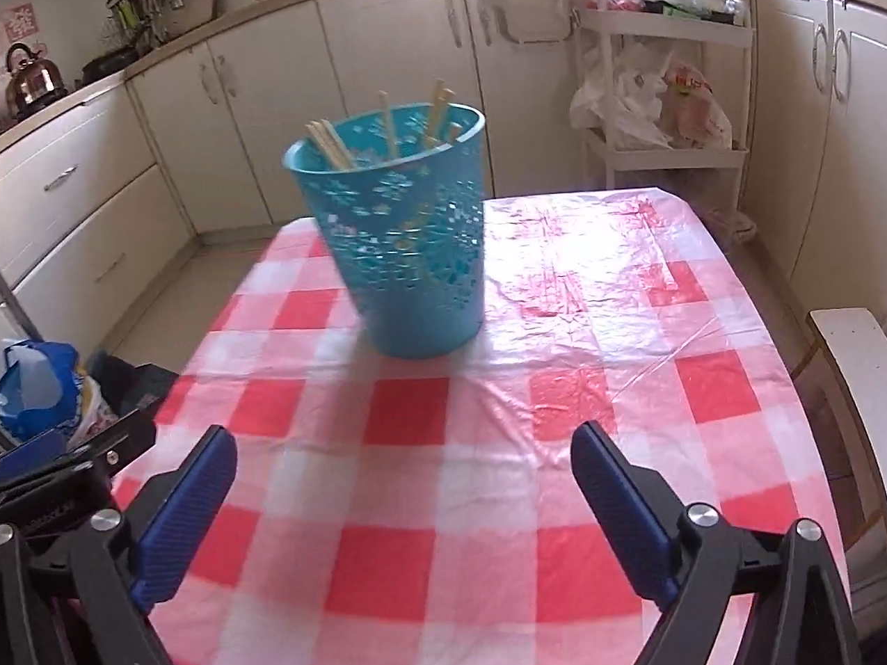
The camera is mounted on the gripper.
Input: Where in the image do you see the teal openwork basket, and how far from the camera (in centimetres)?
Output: [412, 257], 25.7 cm
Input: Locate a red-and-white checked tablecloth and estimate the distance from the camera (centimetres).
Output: [437, 473], 24.7 cm
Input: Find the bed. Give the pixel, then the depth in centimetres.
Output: No bed in this image
